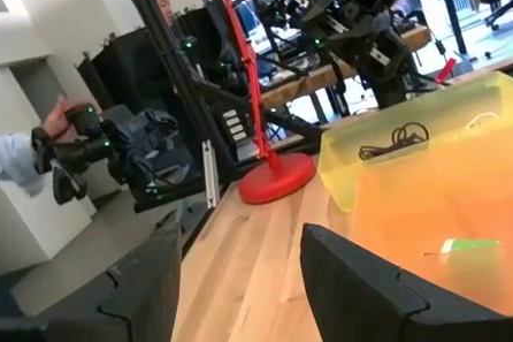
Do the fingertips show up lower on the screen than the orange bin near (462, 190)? yes
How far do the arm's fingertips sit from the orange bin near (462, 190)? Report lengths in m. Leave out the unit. 0.404
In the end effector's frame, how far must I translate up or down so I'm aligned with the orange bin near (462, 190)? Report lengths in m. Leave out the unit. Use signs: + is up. -0.098
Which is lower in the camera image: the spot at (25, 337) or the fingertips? the spot at (25, 337)
